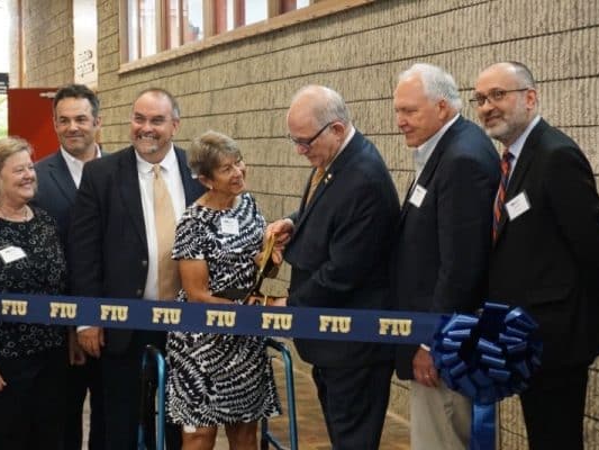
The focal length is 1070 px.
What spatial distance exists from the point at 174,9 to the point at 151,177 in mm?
6664

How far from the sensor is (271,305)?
3.45 m

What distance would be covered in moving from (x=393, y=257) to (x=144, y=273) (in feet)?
3.40

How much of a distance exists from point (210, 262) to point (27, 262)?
652 mm

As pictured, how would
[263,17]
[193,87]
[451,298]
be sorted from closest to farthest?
[451,298] < [263,17] < [193,87]

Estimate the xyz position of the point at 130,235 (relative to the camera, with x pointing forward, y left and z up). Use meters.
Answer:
(3.98, 0.63, -0.04)

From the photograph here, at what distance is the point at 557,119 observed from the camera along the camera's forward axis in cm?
466

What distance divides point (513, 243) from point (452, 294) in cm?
24

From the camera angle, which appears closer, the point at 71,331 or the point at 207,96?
the point at 71,331

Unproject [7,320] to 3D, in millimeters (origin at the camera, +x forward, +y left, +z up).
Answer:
(3549, 974, -316)

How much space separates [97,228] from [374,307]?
1.17 meters

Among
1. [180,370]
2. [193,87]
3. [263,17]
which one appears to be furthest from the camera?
[193,87]

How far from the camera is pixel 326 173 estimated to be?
350 cm

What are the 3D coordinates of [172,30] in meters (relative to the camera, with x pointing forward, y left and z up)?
(10.45, 1.24, 1.90)

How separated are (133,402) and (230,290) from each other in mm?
662

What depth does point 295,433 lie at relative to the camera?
3.80 meters

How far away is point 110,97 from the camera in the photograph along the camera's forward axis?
41.1ft

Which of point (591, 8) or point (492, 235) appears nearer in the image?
point (492, 235)

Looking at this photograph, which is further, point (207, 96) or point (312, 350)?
point (207, 96)

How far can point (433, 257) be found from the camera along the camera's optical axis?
3.27 m

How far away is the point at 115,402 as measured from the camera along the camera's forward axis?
4058 mm

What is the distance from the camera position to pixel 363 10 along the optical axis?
21.1 ft

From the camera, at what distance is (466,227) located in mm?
3174
